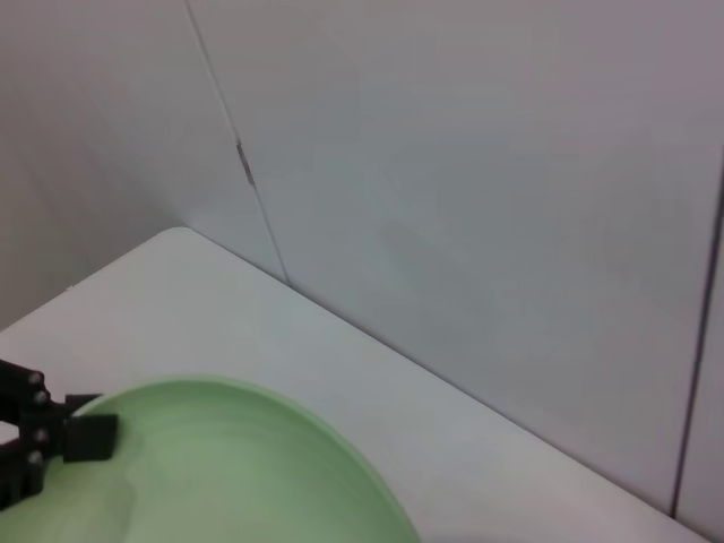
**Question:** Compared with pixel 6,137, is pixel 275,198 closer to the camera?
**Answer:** Yes

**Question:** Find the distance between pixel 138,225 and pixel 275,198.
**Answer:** Around 0.419 m

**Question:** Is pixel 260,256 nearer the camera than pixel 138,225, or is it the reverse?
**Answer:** Pixel 260,256

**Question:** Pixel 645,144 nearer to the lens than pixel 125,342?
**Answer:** Yes

